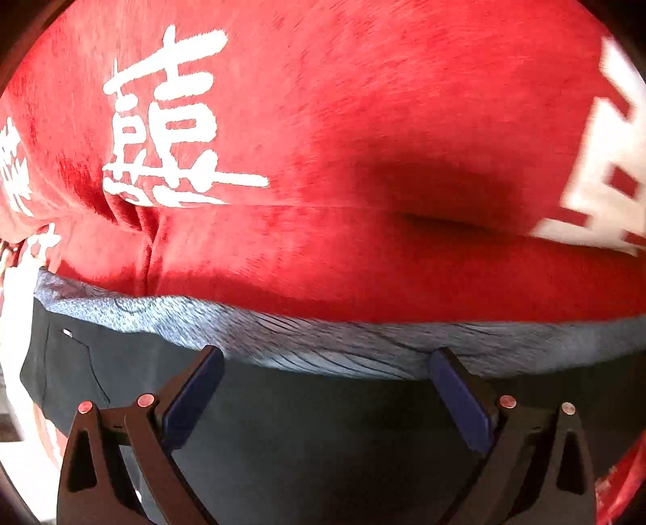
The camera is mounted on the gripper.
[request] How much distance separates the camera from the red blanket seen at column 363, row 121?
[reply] 0.099 m
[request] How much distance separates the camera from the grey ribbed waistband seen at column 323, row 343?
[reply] 0.138 m
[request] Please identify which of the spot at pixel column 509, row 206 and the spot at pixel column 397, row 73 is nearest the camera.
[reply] The spot at pixel column 397, row 73
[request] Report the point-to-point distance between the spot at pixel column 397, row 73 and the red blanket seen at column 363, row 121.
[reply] 0.029 m
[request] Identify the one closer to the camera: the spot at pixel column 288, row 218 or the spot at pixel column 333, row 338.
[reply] The spot at pixel column 333, row 338
